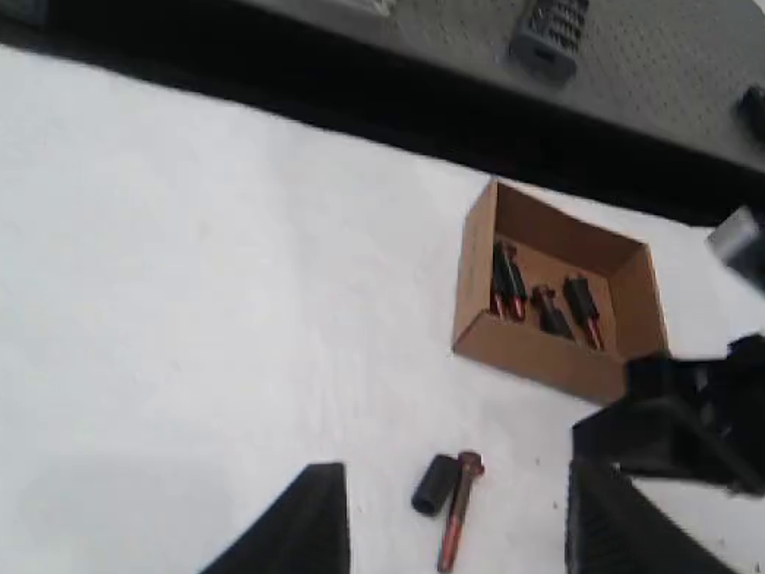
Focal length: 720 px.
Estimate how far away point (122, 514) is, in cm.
33.9
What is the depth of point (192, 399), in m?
0.39
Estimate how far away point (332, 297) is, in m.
0.48
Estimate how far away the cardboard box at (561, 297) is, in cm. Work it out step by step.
Real size ≈ 16.0 cm
Endpoints: (459, 261), (666, 335)
Size in the image = √((666 − 459)² + (335 − 261)²) = 220 px
Depth = focal length × real size / size in the image = 720 × 16.0 / 220 = 52.4 cm
